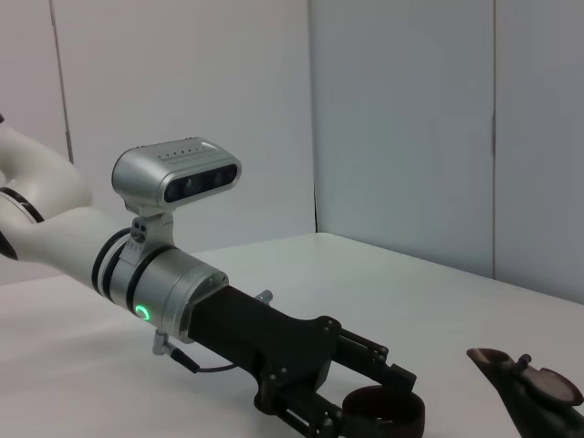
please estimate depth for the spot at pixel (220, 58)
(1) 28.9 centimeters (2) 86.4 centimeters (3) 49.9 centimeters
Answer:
2
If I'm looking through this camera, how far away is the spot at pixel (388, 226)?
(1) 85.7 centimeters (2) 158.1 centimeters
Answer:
1
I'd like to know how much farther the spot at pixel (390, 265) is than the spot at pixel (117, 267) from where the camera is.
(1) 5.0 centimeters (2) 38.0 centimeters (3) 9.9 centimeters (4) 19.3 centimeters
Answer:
2
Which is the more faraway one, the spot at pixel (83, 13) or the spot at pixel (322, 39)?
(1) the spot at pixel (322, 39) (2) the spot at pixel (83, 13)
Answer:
1
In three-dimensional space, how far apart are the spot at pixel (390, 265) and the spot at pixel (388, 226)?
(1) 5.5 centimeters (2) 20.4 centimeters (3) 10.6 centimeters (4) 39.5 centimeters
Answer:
3
